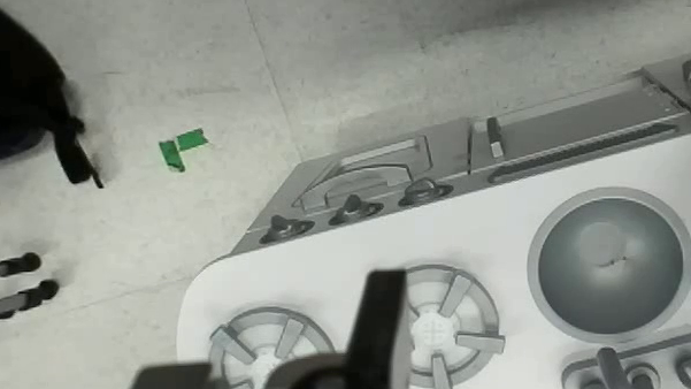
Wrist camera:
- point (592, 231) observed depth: 817 mm
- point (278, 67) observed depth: 1283 mm
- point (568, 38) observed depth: 1207 mm
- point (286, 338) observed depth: 874 mm
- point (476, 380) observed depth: 868 mm
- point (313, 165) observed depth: 1234 mm
